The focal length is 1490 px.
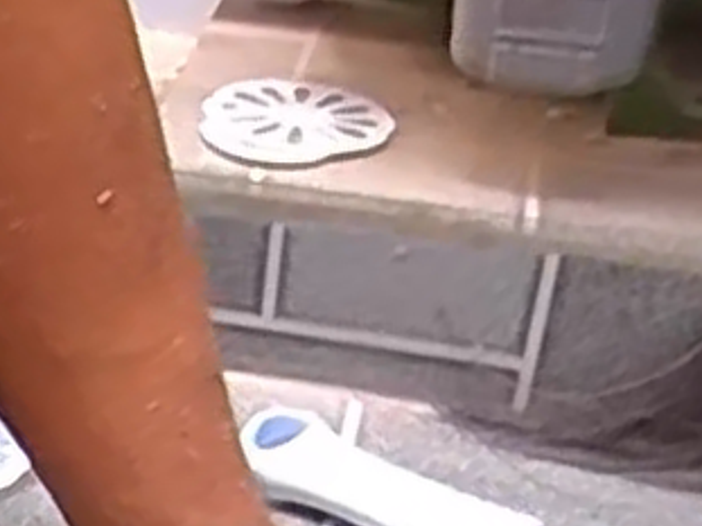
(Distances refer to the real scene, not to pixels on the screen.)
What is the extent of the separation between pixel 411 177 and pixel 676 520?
157 mm

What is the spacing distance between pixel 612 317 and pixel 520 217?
53 millimetres

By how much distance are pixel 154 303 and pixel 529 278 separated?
0.790 ft

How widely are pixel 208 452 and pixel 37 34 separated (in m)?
0.122

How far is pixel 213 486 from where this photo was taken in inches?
15.12

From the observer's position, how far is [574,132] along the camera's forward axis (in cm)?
63.8

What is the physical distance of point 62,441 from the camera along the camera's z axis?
1.182ft

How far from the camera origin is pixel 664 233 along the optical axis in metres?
0.566

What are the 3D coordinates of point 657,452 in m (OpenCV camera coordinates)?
(0.111, 0.071, 0.579)

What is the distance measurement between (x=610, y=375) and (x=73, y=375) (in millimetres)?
285

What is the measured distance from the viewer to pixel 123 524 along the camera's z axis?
36.8 centimetres

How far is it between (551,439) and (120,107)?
30.8 cm

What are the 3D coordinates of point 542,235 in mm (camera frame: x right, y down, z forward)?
(67, -9, 564)

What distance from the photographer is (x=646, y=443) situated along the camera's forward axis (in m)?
0.581

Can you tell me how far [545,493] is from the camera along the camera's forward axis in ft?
1.848

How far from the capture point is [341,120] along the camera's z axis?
0.620 m

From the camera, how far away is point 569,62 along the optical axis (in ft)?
1.786

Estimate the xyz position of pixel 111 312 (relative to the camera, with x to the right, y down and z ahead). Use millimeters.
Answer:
(-57, 12, 351)
